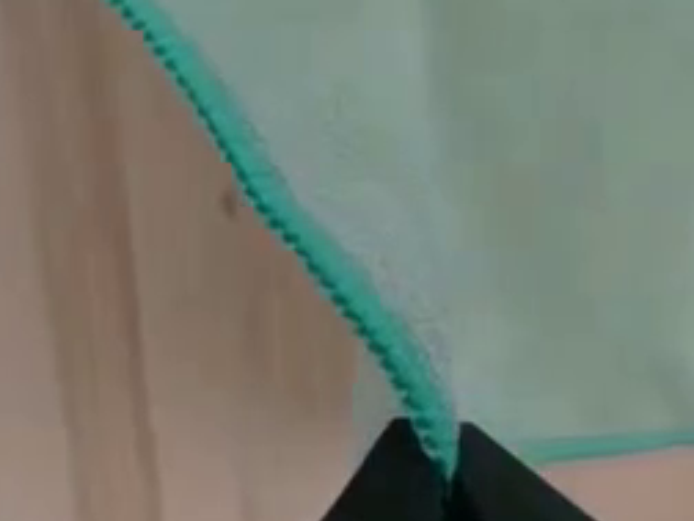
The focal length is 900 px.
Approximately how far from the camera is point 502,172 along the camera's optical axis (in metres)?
0.277

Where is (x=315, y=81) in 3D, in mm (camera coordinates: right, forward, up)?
(-9, 263, 51)

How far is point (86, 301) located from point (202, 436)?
5.2 cm

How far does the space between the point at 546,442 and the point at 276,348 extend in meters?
0.090

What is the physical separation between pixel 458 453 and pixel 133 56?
0.199m

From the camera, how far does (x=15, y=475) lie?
25.9 cm

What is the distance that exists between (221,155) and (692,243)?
150 millimetres

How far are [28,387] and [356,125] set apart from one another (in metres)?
0.121

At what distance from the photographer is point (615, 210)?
0.282 metres

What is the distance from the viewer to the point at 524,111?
0.910 ft

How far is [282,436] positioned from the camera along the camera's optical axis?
0.884 ft

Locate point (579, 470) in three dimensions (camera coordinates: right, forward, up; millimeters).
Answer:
(74, 283, -67)

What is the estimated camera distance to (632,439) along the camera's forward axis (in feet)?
0.937

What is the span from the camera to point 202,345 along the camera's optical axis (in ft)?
0.871

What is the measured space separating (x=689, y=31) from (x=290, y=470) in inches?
7.25

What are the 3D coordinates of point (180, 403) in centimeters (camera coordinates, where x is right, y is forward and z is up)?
(-4.9, 26.5, -4.2)

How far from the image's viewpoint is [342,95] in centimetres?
26.5

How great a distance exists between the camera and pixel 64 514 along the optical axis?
26.1 centimetres
